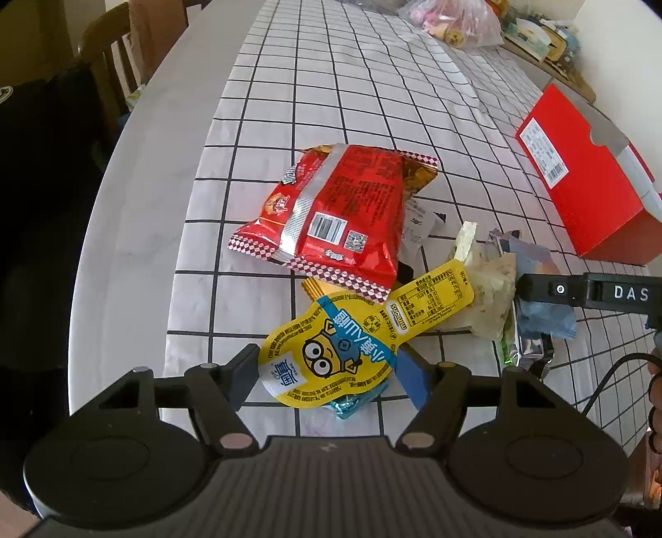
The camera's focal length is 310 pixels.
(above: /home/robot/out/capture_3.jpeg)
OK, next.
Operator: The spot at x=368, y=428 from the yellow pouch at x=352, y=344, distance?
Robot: 5.6 centimetres
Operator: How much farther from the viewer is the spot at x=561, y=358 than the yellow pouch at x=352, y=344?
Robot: 5.9 centimetres
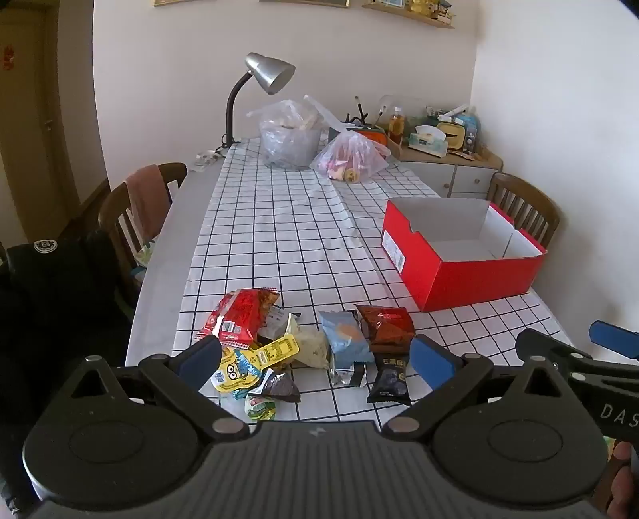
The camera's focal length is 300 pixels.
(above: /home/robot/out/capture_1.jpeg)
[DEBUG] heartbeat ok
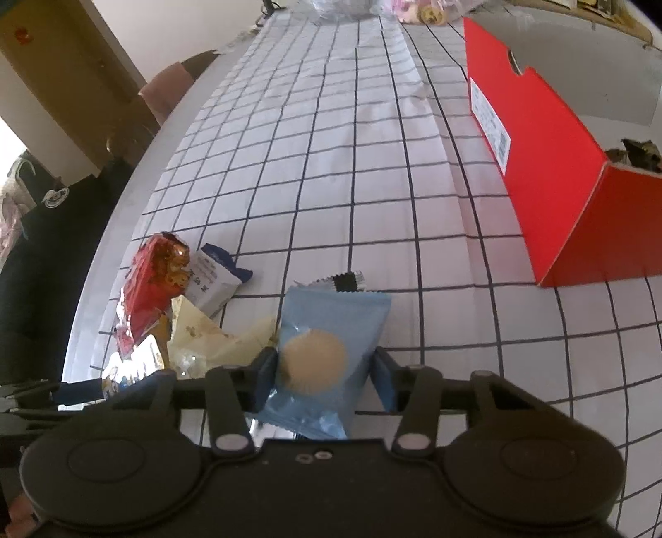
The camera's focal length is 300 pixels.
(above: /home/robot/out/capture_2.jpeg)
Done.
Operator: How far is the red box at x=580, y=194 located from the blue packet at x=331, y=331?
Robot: 13.1 centimetres
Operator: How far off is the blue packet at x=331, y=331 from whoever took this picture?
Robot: 13.6 centimetres
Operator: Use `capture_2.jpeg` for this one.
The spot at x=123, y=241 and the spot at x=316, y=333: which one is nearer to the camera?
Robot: the spot at x=316, y=333
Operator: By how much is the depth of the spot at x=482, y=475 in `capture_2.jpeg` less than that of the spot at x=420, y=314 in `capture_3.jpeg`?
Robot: 10.7 centimetres
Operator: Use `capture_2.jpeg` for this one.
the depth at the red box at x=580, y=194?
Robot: 9.7 centimetres
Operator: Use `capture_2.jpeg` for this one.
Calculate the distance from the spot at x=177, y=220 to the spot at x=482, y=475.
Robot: 33.1 centimetres
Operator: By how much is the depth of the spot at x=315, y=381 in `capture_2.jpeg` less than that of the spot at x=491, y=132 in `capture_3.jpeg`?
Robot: 20.6 centimetres
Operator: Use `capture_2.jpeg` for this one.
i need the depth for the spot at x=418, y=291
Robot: 18.8 centimetres
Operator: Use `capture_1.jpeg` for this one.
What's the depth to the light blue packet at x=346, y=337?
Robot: 36.5 centimetres
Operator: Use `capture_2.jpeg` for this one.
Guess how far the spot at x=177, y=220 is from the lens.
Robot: 29.7 centimetres
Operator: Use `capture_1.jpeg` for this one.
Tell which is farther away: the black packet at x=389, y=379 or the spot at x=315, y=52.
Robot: the spot at x=315, y=52
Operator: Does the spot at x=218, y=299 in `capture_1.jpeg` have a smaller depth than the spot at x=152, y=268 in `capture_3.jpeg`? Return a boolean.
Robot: false
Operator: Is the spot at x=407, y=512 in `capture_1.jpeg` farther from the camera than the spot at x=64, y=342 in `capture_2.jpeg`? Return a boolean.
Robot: false
